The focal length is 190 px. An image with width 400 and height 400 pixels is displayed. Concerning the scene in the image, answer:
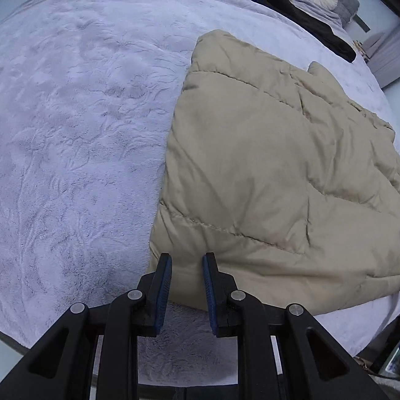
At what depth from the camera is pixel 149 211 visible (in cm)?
15.0

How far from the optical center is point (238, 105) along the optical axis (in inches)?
5.14

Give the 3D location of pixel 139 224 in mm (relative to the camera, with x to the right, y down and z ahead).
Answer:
(-47, 19, 144)

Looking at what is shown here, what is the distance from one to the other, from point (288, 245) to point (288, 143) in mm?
75

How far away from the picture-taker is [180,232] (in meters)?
0.116

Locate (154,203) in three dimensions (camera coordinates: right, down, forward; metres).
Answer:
(-0.037, 0.003, 0.153)

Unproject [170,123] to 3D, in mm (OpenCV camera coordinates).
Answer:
(-30, -79, 182)

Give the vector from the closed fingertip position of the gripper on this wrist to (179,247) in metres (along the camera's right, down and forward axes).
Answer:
(-0.004, -0.013, -0.012)

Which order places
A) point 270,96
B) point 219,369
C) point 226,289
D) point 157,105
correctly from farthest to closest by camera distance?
point 157,105
point 270,96
point 219,369
point 226,289

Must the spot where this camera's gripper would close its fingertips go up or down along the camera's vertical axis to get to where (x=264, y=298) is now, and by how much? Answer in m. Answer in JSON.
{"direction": "down", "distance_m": 0.026}

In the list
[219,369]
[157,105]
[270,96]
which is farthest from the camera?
[157,105]

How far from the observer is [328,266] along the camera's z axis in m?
0.121

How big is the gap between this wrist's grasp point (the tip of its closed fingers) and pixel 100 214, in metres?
0.077

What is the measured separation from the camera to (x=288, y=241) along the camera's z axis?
0.122 metres

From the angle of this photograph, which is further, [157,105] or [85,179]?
[157,105]

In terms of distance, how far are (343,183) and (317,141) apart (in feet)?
0.141

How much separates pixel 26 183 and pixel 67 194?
4.8 centimetres

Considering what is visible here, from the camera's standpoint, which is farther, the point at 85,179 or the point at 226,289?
the point at 85,179

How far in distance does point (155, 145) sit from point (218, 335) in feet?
0.524

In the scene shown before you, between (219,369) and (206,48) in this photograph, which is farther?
(206,48)

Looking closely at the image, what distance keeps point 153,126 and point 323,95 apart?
7.91 inches

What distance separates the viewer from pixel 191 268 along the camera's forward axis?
116 millimetres

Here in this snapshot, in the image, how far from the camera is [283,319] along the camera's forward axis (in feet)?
0.211

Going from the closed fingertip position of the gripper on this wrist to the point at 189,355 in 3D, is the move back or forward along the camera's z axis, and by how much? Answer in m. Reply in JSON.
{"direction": "back", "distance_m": 0.022}

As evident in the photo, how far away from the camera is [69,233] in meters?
0.120

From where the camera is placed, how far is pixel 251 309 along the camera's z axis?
66 mm

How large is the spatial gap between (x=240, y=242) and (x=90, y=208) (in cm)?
11.6
